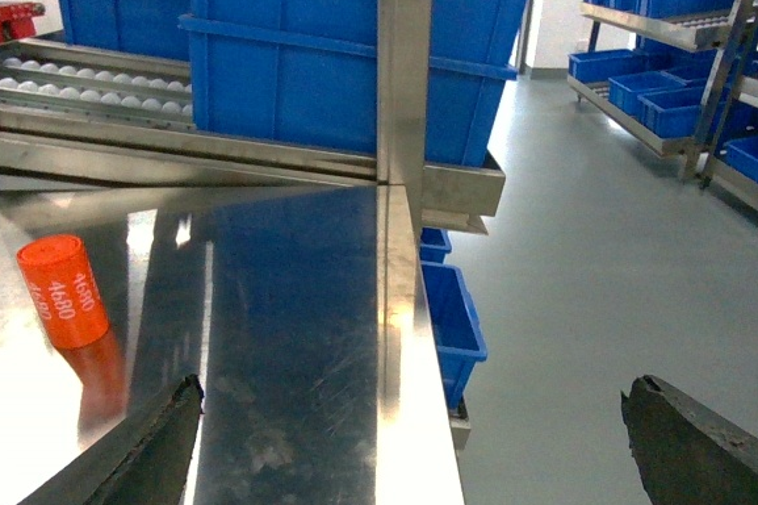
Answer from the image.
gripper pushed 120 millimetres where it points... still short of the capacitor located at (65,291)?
Yes
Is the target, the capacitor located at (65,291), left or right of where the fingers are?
left
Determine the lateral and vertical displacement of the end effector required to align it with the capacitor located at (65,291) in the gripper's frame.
Left by 243 millimetres, down by 144 millimetres
